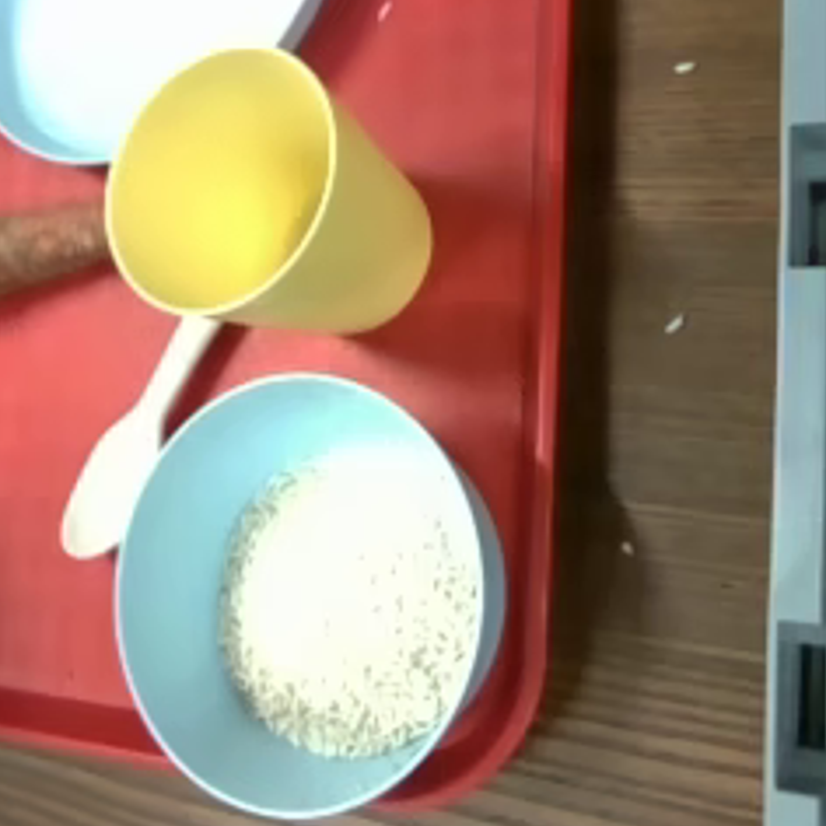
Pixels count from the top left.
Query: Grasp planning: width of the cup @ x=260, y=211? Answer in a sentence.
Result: I'd say 91 mm.
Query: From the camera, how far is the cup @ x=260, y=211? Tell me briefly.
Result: Looks like 355 mm.
